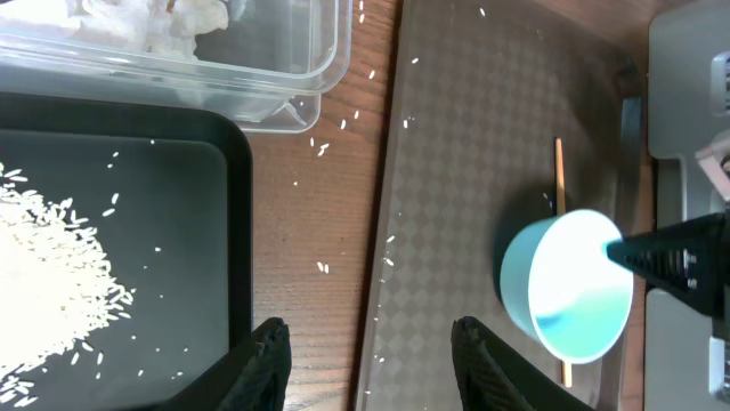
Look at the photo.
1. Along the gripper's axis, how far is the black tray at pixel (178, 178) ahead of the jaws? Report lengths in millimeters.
133 millimeters
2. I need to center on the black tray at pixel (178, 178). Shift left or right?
left
